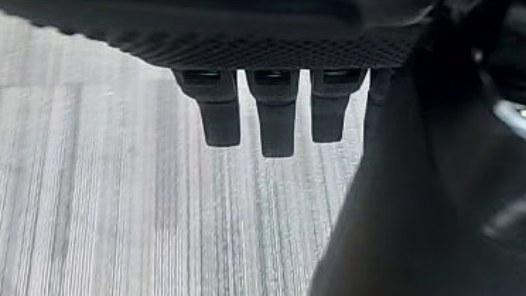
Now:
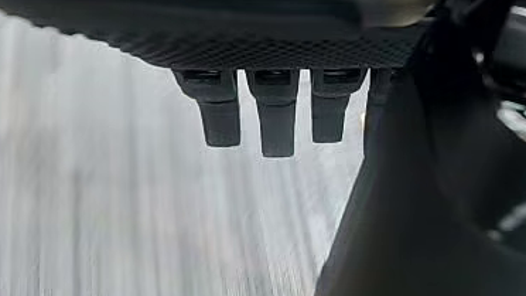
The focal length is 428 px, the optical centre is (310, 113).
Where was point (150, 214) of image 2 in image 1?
[315, 159]
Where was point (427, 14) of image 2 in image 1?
on the gripper
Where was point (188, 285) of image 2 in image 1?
hidden
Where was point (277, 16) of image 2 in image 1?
on the gripper
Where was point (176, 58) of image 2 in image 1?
on the gripper
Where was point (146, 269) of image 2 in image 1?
[312, 206]
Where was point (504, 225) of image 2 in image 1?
on the gripper
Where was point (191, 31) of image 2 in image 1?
on the gripper
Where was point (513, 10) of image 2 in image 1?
on the gripper
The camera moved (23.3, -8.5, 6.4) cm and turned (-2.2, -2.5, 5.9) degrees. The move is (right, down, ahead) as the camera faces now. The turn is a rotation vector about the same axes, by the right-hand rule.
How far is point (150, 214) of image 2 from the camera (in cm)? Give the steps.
Match in image 1: (315, 159)
Lens distortion: small
With the camera's turn undone = (315, 159) rotated by (2.2, 2.5, -5.9) degrees = (337, 141)
Shift in x = 337 - 150 = 187 px
Pixels from centre = 337 - 310 = 27 px
Depth = (focal length × move right - pixels from centre × move ahead) / shift = (428 × 23.3 - 27 × 6.4) / 187 = (9972.4 - 172.8) / 187 = 9799.6 / 187 = 52.4 cm
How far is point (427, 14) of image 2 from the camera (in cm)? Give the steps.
Match in image 1: it moves with the camera, so can't triangulate
Estimated depth ≈ 6.7 cm
